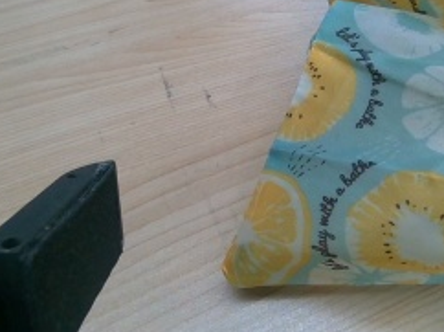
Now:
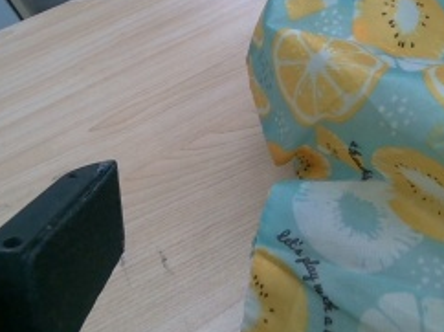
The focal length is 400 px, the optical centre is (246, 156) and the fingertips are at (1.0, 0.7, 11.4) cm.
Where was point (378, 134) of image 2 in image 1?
out of view
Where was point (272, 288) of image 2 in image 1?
[325, 71]
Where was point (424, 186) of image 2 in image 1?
out of view
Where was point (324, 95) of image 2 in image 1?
out of view
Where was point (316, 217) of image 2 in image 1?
[374, 19]
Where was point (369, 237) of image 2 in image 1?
[422, 33]
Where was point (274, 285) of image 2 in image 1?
[327, 68]
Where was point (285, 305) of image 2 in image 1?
[335, 83]
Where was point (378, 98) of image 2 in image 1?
out of view
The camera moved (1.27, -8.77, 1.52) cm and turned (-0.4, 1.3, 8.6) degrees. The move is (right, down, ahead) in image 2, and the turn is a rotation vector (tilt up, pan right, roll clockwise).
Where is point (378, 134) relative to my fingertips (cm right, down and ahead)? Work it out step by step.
Match in image 1: out of view, so can't triangulate
Depth by eye ≈ 14.7 cm
Right of the camera = (x - centre x) · depth / focal length = (378 - 246) · 14.7 / 400 = 4.9 cm
Down from the camera = (y - centre y) · depth / focal length = (134 - 156) · 14.7 / 400 = -0.8 cm
From the fingertips = (right, down, depth) - fingertips = (4.9, -0.8, 14.7) - (1.0, 0.7, 11.4) = (3.9, -1.5, 3.3) cm
Between the fingers? no
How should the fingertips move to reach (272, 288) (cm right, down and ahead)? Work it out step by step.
Match in image 1: (325, 71)
Lens distortion: small
Corrected for the turn = (325, 71) rotated by (0.4, -1.3, -8.6) degrees = (302, 58)
Disparity in y = 58 - 288 = -230 px
Pixels from centre = 58 - 156 = -98 px
Depth = (focal length · move down - pixels from centre · move ahead) / disparity = (400 · (-8.77) - (-98) · 1.52) / (-230) = (-3508 - (-148.96)) / (-230) = -3359.04 / (-230) = 14.6 cm
Right of the camera = (x - centre x) · depth / focal length = (272 - 246) · 14.6 / 400 = 0.9 cm
Down from the camera = (y - centre y) · depth / focal length = (288 - 156) · 14.6 / 400 = 4.8 cm
From the fingertips = (right, down, depth) - fingertips = (0.9, 4.8, 14.6) - (1.0, 0.7, 11.4) = (-0.1, 4.1, 3.2) cm
Between the fingers? no
